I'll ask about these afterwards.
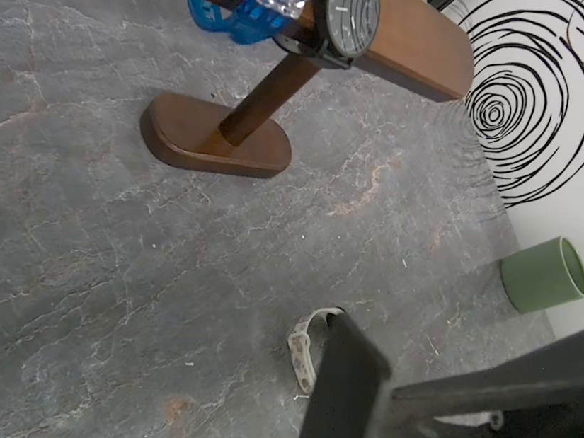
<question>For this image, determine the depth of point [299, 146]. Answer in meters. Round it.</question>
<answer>0.44 metres</answer>
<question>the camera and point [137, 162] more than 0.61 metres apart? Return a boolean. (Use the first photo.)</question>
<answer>false</answer>
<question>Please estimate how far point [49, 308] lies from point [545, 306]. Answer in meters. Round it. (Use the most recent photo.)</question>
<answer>0.60 metres</answer>
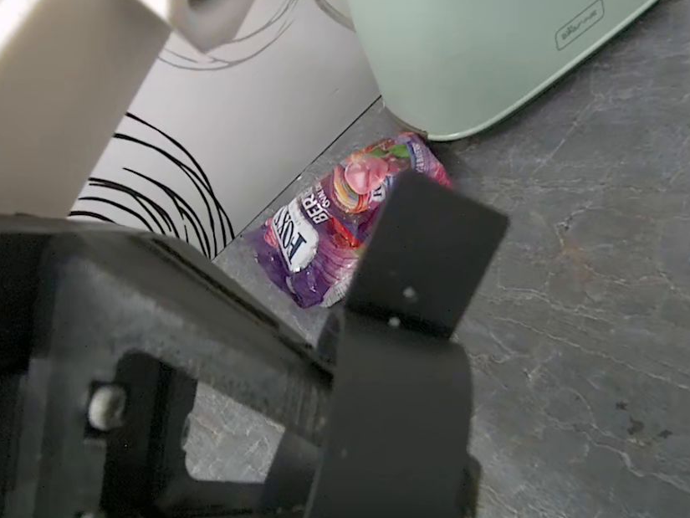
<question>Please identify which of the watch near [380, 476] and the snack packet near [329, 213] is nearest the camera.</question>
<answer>the watch</answer>
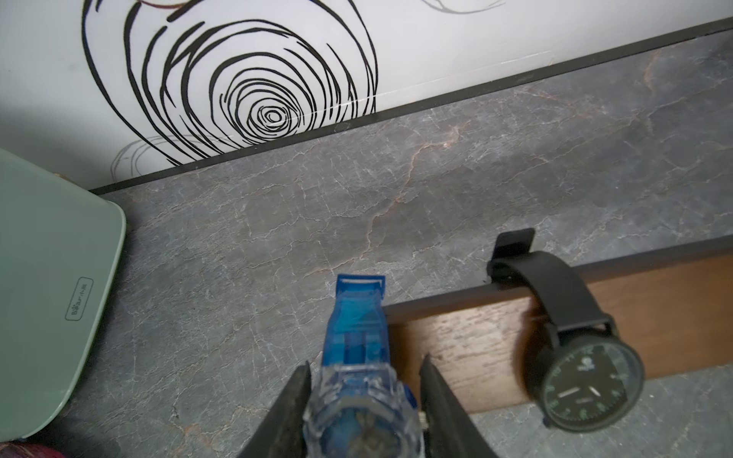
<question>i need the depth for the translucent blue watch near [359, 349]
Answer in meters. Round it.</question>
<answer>0.09 metres</answer>
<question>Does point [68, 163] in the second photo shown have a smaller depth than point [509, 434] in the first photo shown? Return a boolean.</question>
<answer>true</answer>
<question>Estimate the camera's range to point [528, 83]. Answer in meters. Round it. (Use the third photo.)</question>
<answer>0.35 metres</answer>
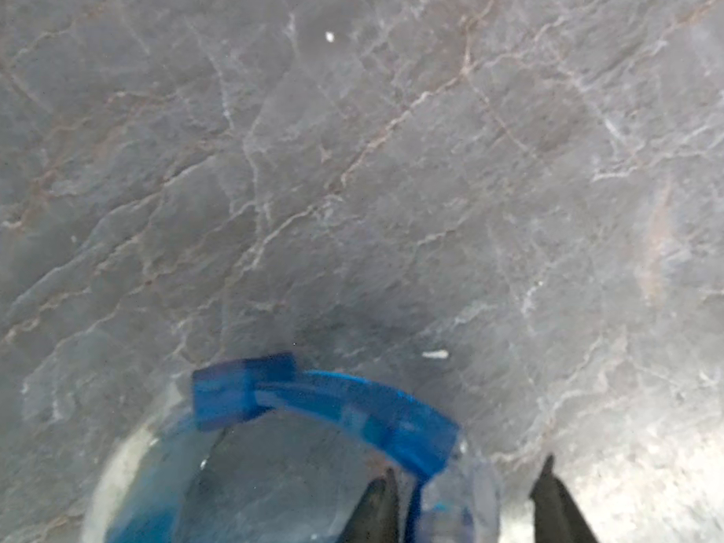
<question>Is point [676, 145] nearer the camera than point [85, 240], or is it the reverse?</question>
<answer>point [676, 145]</answer>
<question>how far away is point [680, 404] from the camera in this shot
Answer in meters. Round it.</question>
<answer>0.12 metres</answer>
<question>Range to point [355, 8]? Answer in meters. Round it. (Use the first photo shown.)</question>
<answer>0.24 metres</answer>
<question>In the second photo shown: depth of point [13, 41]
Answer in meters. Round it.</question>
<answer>0.09 metres</answer>
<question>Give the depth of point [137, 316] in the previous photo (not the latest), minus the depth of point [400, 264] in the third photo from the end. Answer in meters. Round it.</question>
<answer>0.19 metres</answer>
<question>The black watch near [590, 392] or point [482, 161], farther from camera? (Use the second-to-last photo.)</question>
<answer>point [482, 161]</answer>
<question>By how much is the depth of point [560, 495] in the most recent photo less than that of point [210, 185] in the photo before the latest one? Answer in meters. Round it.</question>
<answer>0.25 metres</answer>
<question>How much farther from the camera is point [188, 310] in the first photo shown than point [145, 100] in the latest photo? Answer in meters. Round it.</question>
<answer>0.17 metres</answer>
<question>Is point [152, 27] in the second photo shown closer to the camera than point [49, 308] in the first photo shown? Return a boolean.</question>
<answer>true</answer>
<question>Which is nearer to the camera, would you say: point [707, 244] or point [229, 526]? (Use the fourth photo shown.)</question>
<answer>point [707, 244]</answer>
